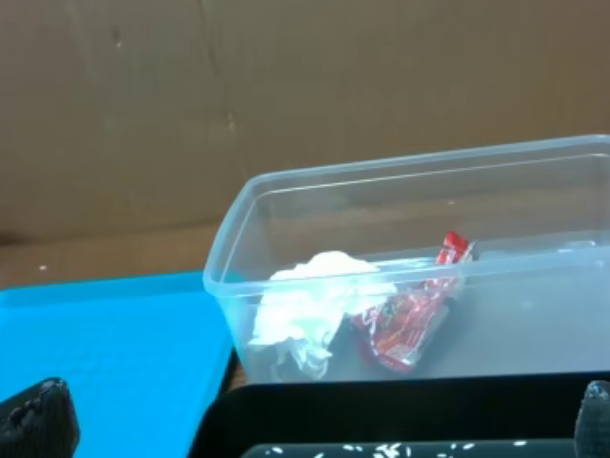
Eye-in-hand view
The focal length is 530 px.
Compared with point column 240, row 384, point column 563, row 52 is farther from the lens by 15.6 centimeters.
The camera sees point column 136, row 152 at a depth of 63.2 centimeters.
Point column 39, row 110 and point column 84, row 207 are 12.8 centimeters apart.
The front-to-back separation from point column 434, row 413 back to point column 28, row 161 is 34.6 centimeters.
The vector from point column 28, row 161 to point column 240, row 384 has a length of 44.4 centimeters.
